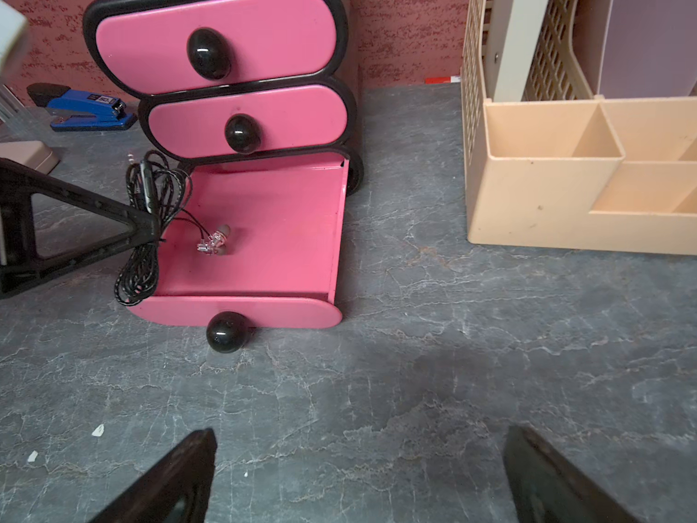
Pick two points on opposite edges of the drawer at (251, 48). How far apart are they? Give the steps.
Physical size ≈ 19.3 cm
Edges: (89, 48), (345, 48)
Size in the image = 345 - 89 = 256 px
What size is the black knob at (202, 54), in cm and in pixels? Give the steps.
Physical size ≈ 2.9 cm
Edges: (187, 54), (230, 54)
Size in the image = 230 - 187 = 43 px
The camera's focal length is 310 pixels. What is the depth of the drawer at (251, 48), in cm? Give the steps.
Depth = focal length × physical size / size in the image = 310 × 19.3 / 256 = 23.4 cm
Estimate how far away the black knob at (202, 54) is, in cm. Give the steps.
Depth = focal length × physical size / size in the image = 310 × 2.9 / 43 = 20.9 cm
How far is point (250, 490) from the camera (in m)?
0.20
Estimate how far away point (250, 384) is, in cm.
24.5
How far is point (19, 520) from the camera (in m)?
0.21
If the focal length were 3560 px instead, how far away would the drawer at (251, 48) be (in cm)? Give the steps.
Depth = focal length × physical size / size in the image = 3560 × 19.3 / 256 = 268.4 cm
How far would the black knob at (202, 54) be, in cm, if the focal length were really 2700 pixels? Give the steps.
Depth = focal length × physical size / size in the image = 2700 × 2.9 / 43 = 182.1 cm
